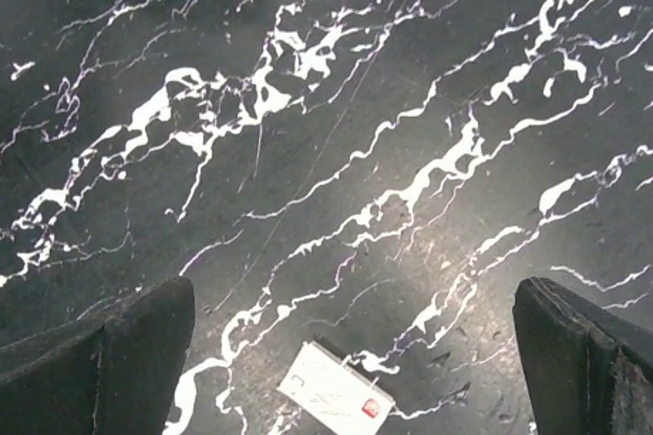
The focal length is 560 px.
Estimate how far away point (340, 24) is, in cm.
33.3
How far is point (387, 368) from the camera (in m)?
0.309
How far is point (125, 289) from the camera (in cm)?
31.4
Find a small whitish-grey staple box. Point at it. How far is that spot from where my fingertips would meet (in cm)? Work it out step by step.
Where the fingertips would meet: at (354, 287), depth ~ 14.9 cm
Small whitish-grey staple box: at (353, 407), depth ~ 28.7 cm
Ahead = object depth - fingertip depth = 28.7 - 14.9 = 13.8 cm
Right of the fingertips ~ -0.8 cm
Down from the fingertips ~ 7.7 cm
Straight-line distance = sqrt(ahead**2 + right**2 + down**2) = sqrt(13.8**2 + (-0.8)**2 + 7.7**2) = 15.8 cm
